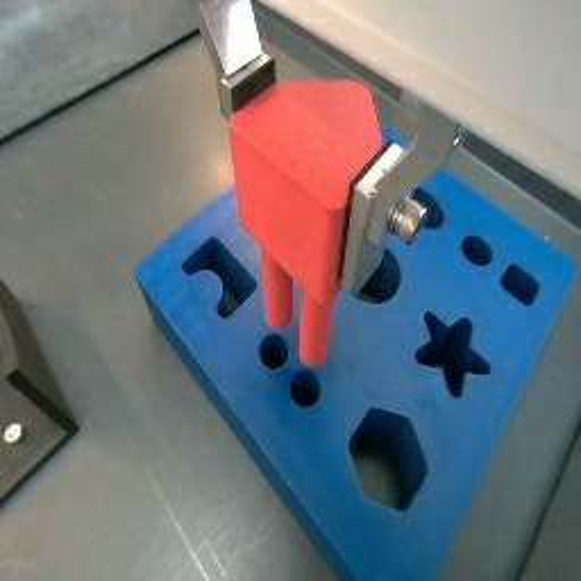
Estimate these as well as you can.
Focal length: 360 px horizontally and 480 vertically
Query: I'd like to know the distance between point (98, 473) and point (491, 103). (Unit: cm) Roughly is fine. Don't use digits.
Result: twenty-seven centimetres
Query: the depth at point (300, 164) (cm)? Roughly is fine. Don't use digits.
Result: twelve centimetres
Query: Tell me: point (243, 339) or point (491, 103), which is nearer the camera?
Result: point (491, 103)
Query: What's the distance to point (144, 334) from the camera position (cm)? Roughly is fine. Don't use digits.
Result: twenty-nine centimetres
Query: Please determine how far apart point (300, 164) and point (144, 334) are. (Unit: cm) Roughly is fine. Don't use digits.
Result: twenty-two centimetres
